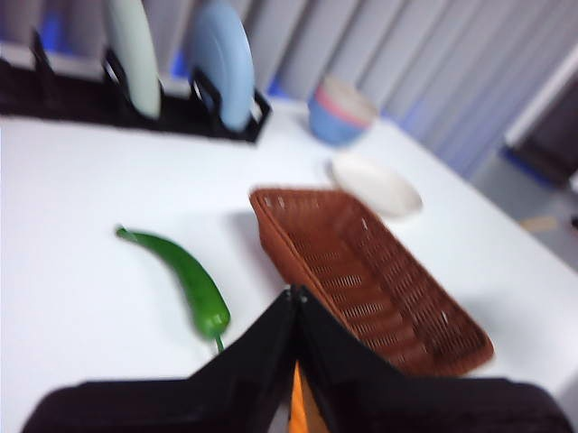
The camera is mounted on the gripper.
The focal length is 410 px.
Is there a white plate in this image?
yes

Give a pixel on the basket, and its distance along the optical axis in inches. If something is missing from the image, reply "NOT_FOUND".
[370, 271], 21.1 inches

